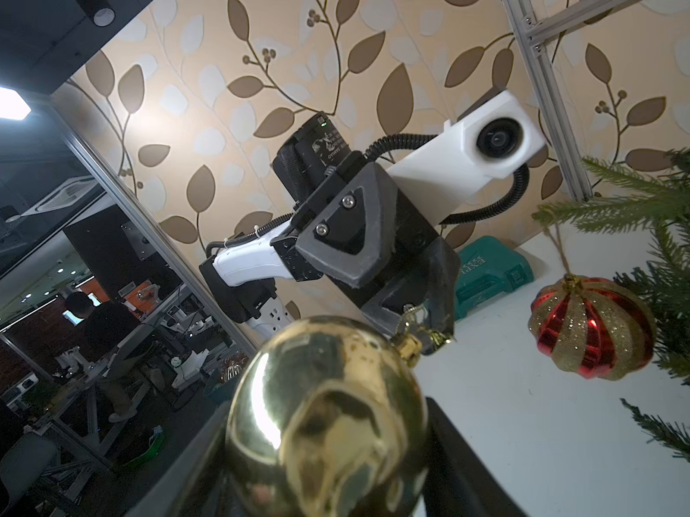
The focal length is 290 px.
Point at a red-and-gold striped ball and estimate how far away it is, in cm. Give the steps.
Pixel: (593, 328)
Edges: (584, 377), (600, 278)
Span in pixels = √((600 − 584)² + (377 − 278)²) = 100 px
Physical span ≈ 7.3 cm
Depth = focal length × physical span ÷ span in pixels = 290 × 7.3 ÷ 100 = 21.2 cm
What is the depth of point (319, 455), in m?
0.071
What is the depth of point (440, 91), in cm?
73.2
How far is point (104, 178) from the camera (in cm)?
71.3
